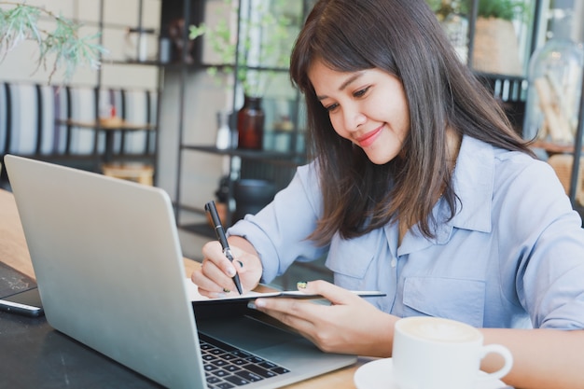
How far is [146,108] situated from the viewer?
5.96 meters

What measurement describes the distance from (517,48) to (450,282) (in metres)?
2.08

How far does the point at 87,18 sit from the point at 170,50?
2.01 m

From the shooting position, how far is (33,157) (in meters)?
5.39

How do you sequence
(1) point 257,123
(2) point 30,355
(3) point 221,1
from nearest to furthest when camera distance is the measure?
(2) point 30,355, (1) point 257,123, (3) point 221,1

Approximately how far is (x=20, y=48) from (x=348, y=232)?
4.88m

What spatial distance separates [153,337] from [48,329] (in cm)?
27

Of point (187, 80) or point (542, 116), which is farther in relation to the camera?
point (187, 80)

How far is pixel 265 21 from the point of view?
401cm

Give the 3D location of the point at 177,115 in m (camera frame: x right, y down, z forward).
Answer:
(-0.79, -0.55, 4.87)

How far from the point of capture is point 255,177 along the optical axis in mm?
4344

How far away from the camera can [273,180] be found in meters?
4.16

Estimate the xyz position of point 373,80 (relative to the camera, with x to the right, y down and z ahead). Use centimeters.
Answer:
(13, -19, 116)

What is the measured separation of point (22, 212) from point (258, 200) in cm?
267

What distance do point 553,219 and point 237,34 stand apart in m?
2.80

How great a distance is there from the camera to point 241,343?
0.91 meters

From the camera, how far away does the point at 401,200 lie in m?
1.23

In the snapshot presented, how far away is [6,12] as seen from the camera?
1392mm

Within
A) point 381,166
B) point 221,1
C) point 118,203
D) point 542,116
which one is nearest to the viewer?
point 118,203

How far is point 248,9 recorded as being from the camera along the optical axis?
414 cm

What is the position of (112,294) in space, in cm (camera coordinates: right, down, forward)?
(-20, 11, 79)

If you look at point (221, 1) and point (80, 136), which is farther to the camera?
point (80, 136)

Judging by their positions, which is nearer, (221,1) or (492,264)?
(492,264)
